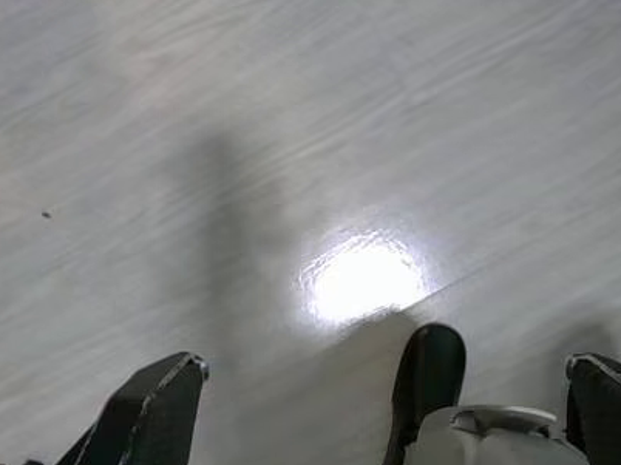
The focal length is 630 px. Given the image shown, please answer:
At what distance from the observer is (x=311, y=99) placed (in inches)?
25.79

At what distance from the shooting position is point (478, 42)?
0.65m

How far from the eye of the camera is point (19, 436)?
0.66m

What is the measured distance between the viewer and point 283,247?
65.7 centimetres

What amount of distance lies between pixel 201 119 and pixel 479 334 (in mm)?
369

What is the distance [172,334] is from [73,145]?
0.718 feet

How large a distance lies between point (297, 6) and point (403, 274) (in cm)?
29.6

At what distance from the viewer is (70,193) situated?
2.172 feet

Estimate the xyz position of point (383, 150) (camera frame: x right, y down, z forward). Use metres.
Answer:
(0.077, -0.084, 0.655)

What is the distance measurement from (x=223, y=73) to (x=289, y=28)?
82mm

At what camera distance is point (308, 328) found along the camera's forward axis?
25.94 inches

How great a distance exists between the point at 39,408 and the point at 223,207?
0.29 metres

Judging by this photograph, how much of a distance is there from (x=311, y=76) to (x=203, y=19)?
0.408 feet

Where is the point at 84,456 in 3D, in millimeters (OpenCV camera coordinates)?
(-28, 28, 77)

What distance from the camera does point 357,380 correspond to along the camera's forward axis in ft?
2.15

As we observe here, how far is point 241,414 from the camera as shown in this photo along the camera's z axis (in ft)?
2.16

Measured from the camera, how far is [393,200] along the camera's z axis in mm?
656

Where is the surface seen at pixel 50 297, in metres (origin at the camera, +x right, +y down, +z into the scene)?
(-0.270, 0.068, 0.660)
